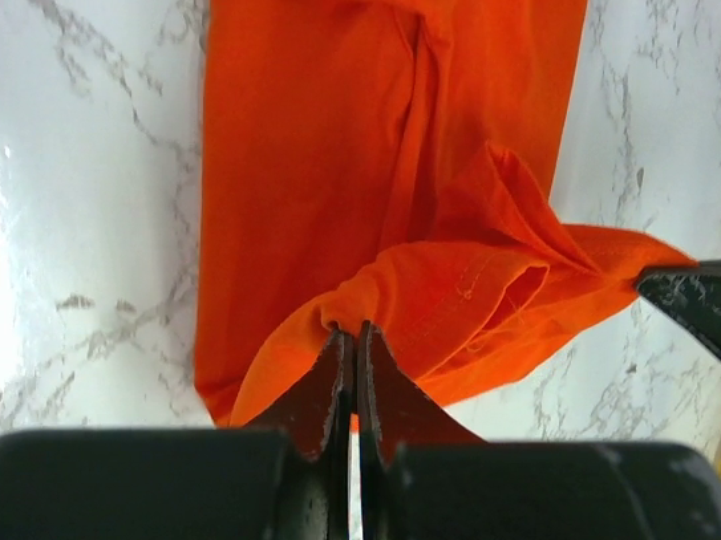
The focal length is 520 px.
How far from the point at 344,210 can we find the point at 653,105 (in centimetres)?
24.1

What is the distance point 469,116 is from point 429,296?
0.127 m

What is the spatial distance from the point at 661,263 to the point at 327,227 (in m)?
0.153

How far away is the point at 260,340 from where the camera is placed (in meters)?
0.256

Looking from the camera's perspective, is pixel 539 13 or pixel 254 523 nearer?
pixel 254 523

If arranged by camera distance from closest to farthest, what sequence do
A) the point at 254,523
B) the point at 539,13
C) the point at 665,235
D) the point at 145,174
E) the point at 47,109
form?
the point at 254,523, the point at 47,109, the point at 145,174, the point at 539,13, the point at 665,235

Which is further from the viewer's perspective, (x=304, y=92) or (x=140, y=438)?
(x=304, y=92)

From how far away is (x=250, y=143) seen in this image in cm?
23.0

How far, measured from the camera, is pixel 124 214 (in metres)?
0.225

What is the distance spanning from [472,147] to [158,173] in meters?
0.156

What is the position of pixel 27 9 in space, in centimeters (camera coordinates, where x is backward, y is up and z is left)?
(-19.0, 9.6, 12.3)

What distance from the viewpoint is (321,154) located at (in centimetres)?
24.3

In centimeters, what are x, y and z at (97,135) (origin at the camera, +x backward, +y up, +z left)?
(-21.2, 5.5, 10.8)

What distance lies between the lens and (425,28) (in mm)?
238

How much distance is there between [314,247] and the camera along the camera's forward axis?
0.253 metres

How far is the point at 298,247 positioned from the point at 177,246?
5.5 centimetres

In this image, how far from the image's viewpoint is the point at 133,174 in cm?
22.2

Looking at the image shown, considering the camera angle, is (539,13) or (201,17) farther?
(539,13)

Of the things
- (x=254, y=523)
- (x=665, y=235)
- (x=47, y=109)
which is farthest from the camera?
(x=665, y=235)

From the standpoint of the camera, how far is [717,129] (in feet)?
1.262

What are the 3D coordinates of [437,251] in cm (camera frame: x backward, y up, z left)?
(-19.7, 0.7, -2.9)

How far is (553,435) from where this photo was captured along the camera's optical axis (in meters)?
0.406

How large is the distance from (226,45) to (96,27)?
0.049 m
